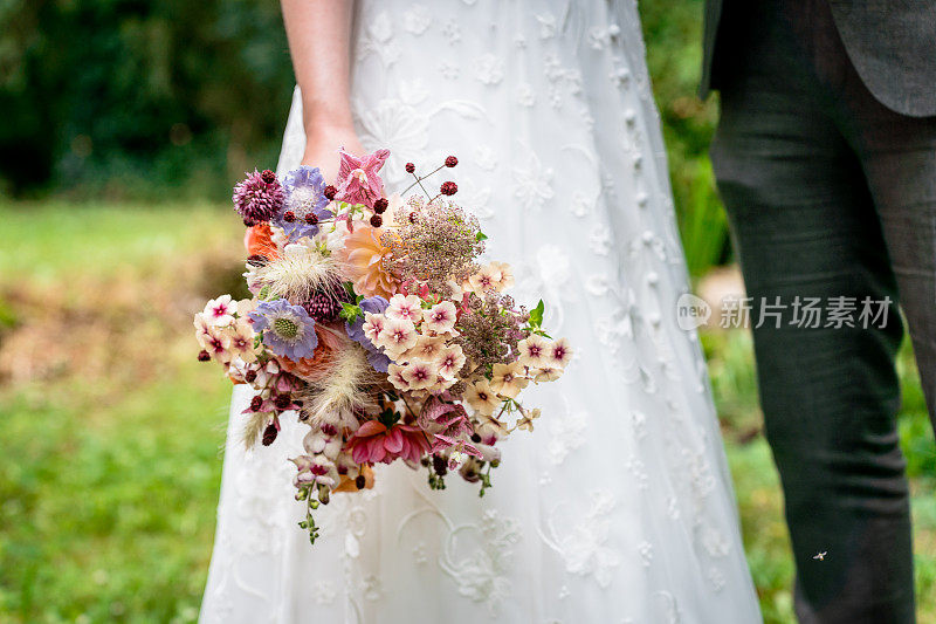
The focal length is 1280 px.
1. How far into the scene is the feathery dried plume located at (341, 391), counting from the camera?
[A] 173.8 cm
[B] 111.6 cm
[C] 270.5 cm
B
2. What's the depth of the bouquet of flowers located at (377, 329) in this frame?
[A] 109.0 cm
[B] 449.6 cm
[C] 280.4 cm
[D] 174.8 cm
A
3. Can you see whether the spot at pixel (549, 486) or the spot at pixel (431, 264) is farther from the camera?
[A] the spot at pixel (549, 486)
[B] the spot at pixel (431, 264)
A
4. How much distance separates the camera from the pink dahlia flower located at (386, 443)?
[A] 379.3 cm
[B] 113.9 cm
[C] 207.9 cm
B
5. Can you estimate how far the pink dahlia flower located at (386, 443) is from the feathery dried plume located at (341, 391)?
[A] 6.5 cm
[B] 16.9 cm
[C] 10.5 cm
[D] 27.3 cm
A
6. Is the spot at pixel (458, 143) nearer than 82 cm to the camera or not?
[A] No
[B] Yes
A
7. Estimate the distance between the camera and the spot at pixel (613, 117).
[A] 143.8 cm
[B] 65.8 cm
A
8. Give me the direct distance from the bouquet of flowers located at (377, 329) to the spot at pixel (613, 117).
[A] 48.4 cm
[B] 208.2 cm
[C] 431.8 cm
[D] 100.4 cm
A
